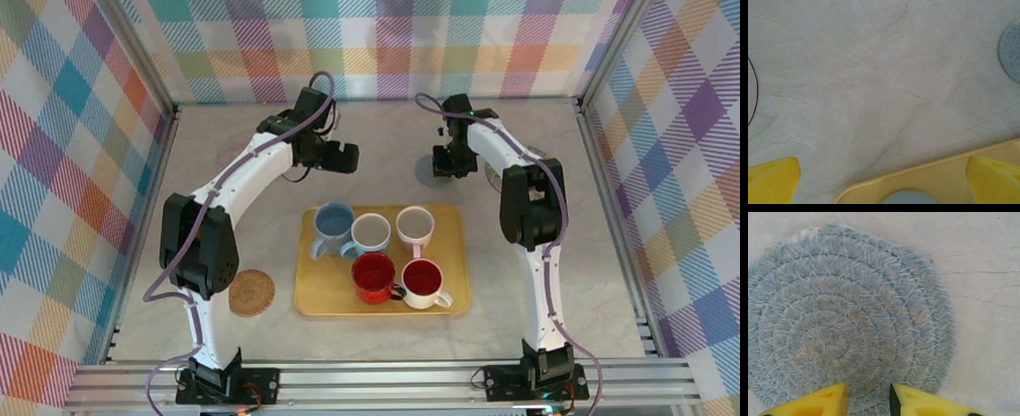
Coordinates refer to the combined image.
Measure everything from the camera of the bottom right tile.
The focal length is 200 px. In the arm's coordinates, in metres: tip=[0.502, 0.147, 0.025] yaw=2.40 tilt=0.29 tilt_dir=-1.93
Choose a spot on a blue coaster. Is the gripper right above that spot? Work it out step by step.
Blue coaster: pixel (841, 324)
Spot straight below the gripper: (869, 392)
Offset right in the image ≈ -0.012 m
Offset up in the image ≈ 0.034 m
Image right, in the arm's axes = (cos(yaw), sin(yaw)) = (cos(2.40), sin(2.40)) = (-0.737, 0.675)
Image up, in the arm's axes = (-sin(yaw), cos(yaw)) = (-0.675, -0.737)
Move = offset right × image right + offset up × image up = -0.012 × (-0.737, 0.675) + 0.034 × (-0.675, -0.737) = (-0.014, -0.033) m
Target = tip + move = (0.502, 0.147) + (-0.014, -0.033) = (0.488, 0.114) m
Length of the move = √((-0.014)² + (-0.033)²) = 0.036 m
Lined up (within 0.02 m)? 0.036 ≥ 0.02, so no
